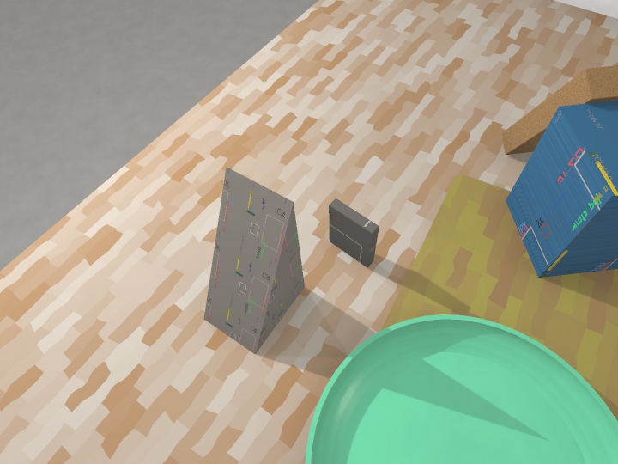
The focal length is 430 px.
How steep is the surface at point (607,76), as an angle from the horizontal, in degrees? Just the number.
26
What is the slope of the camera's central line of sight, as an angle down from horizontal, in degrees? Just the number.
58
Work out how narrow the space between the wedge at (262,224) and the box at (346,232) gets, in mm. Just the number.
62
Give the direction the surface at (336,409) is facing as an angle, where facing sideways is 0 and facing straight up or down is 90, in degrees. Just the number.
54
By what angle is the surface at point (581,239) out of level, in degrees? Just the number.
90
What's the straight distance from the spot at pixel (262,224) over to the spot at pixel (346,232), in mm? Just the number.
122
